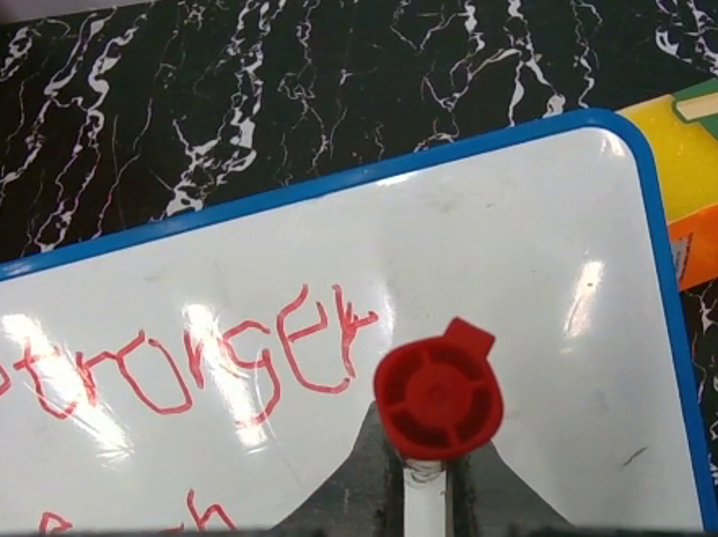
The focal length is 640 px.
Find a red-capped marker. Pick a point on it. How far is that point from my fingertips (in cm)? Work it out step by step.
Where the fingertips would meet: at (430, 425), depth ≈ 14.9 cm
Red-capped marker: at (437, 391), depth ≈ 8.2 cm
Ahead = object depth - fingertip depth = 8.2 - 14.9 = -6.7 cm
Right of the fingertips ≈ 0.2 cm
Down from the fingertips ≈ -1.3 cm
Straight-line distance = √(ahead² + right² + down²) = √((-6.7)² + 0.2² + (-1.3)²) = 6.8 cm
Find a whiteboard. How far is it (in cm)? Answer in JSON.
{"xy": [165, 375], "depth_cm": 22.7}
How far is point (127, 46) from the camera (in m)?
0.54
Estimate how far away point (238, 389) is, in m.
0.23
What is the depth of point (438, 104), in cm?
43.4
